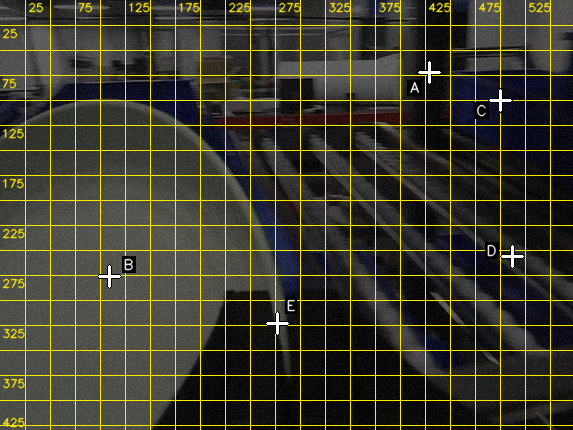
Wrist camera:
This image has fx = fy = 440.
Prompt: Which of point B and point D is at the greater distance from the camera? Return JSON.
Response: {"result": "point D"}

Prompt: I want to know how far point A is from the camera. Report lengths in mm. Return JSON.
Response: {"result_mm": 1146}

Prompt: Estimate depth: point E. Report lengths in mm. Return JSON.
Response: {"result_mm": 101}

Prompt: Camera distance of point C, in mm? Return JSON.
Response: {"result_mm": 1082}

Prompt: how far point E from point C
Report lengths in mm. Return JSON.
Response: {"result_mm": 1141}

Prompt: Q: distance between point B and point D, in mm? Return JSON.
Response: {"result_mm": 732}

